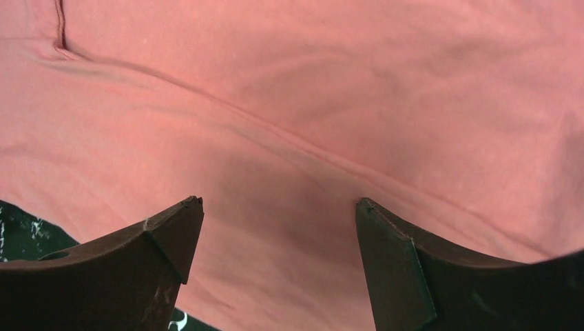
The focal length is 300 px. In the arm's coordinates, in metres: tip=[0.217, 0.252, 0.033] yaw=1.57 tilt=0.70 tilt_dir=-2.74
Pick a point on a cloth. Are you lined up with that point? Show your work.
Cloth: pixel (282, 108)
Going straight down, the gripper lands at: (288, 192)
Offset right in the image ≈ -0.002 m
Offset up in the image ≈ 0.046 m
Image right, in the arm's axes = (cos(yaw), sin(yaw)) = (cos(1.57), sin(1.57)) = (0.001, 1.000)
Image up, in the arm's axes = (-sin(yaw), cos(yaw)) = (-1.000, 0.001)
Move = offset right × image right + offset up × image up = -0.002 × (0.001, 1.000) + 0.046 × (-1.000, 0.001) = (-0.046, -0.002) m
Target = tip + move = (0.217, 0.252) + (-0.046, -0.002) = (0.171, 0.250) m
Distance to move = √((-0.046)² + (-0.002)²) = 0.046 m
Lined up (within 0.02 m)? 0.046 ≥ 0.02, so no
